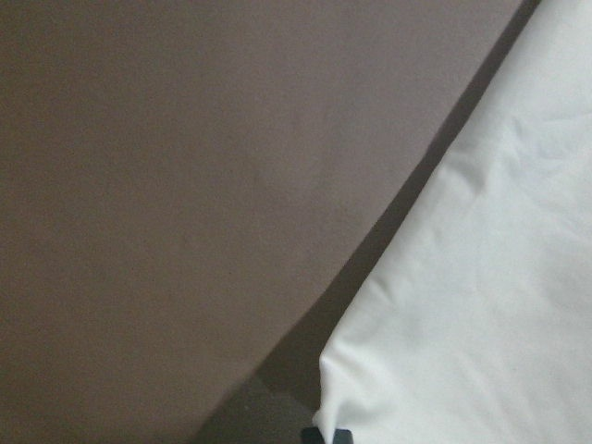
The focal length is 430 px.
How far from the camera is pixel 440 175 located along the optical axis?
19.3 centimetres

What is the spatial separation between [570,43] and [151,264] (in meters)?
0.215

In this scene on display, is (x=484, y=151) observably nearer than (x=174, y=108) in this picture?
No

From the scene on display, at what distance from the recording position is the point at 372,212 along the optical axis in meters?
0.190

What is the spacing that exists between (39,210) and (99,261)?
30 millimetres

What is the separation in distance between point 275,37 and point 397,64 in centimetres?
5.5

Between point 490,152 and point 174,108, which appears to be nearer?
point 174,108

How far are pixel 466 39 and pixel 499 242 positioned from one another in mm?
94

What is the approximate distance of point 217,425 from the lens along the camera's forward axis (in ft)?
0.597

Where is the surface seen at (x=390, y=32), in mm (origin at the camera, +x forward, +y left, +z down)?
(189, -42, -84)

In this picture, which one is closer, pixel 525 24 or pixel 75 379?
pixel 75 379

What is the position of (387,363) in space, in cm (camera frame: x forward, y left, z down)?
(17.5, -3.7, 5.7)

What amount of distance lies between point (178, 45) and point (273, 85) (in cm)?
4.1

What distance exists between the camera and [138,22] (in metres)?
0.172

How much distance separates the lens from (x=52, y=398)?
171 millimetres

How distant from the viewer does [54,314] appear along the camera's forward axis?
0.170 meters

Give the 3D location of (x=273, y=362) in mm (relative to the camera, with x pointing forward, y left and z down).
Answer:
(185, 10, 59)

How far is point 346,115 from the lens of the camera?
0.614 ft

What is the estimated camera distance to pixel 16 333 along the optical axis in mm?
168

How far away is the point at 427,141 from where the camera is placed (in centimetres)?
19.3

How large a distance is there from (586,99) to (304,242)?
0.498ft
